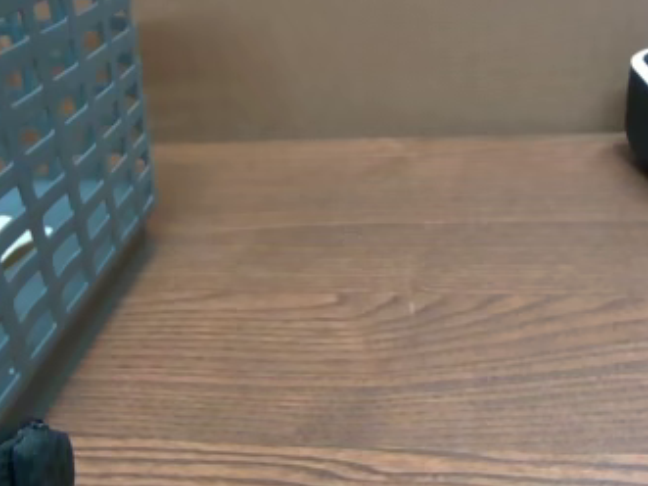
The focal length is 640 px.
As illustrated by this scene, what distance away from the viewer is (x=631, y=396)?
311 mm

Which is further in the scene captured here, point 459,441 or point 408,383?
point 408,383

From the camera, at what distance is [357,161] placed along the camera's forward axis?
0.579m

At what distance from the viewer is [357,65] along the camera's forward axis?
602 millimetres

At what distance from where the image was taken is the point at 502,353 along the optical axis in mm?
347

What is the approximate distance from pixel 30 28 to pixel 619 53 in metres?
0.475

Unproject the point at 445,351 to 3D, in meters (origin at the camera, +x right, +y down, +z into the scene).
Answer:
(0.068, 0.061, 0.354)

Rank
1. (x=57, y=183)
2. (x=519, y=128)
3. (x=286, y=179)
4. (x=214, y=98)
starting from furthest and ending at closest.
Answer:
1. (x=214, y=98)
2. (x=519, y=128)
3. (x=286, y=179)
4. (x=57, y=183)

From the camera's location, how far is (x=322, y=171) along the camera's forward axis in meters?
0.567

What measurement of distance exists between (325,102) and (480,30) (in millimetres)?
163

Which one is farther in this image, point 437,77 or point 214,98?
point 214,98

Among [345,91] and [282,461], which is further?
[345,91]

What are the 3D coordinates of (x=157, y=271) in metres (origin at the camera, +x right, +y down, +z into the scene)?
(-0.117, 0.020, 0.458)

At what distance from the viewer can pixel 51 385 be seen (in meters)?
0.369

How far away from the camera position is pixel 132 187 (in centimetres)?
42.0

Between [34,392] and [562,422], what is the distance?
276 millimetres

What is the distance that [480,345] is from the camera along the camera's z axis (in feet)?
1.166

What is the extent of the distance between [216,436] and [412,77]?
1.301 feet

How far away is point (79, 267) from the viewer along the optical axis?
359 mm

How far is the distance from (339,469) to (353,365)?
6.9cm

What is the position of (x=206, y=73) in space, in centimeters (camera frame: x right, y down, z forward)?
(-11.6, -16.8, 63.7)

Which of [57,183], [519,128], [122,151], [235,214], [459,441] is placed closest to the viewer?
[459,441]

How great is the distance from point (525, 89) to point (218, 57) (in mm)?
297
